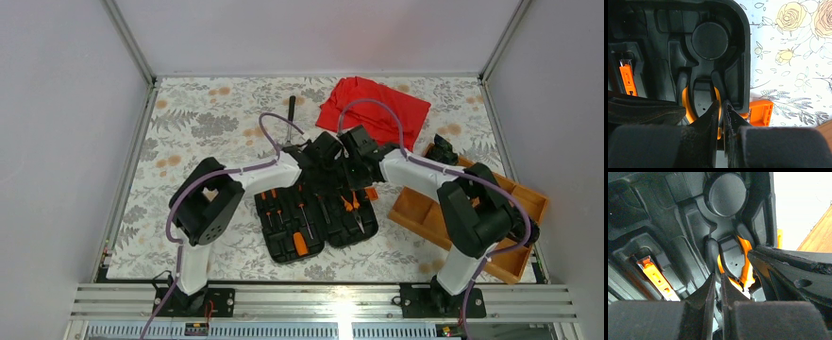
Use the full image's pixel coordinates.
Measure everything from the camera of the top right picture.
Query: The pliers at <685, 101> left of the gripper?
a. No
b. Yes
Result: b.
